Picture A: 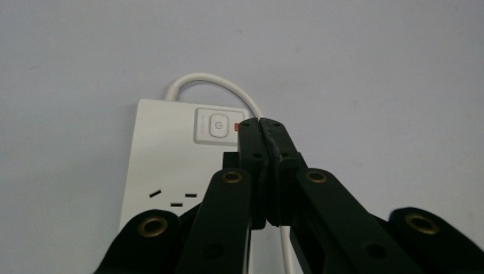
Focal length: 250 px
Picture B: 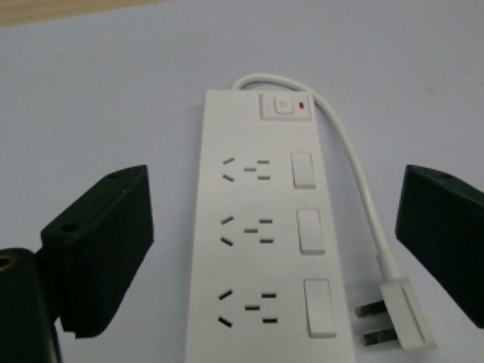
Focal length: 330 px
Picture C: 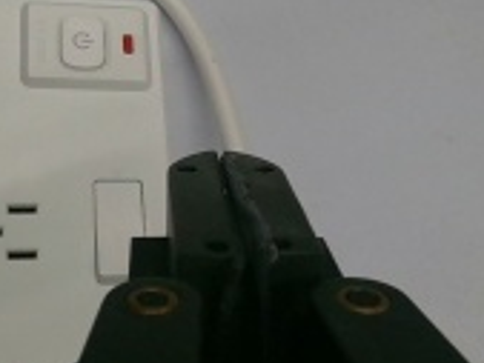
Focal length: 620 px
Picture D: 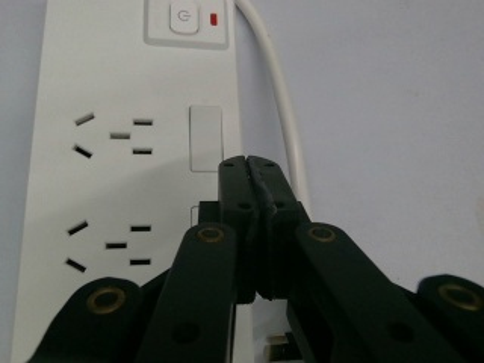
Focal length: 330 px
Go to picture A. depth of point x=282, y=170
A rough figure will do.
Looks like 8 cm.

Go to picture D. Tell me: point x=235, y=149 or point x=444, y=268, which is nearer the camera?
Point x=235, y=149 is in front.

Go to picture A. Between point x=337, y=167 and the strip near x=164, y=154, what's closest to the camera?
Pretty sure it's the strip near x=164, y=154.

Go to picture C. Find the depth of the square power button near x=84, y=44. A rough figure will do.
Its depth is about 18 cm.

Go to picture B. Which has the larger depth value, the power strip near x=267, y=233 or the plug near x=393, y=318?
The power strip is further away.

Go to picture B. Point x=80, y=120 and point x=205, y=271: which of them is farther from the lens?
I'd go with point x=80, y=120.

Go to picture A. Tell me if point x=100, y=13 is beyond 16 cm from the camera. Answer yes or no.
Yes

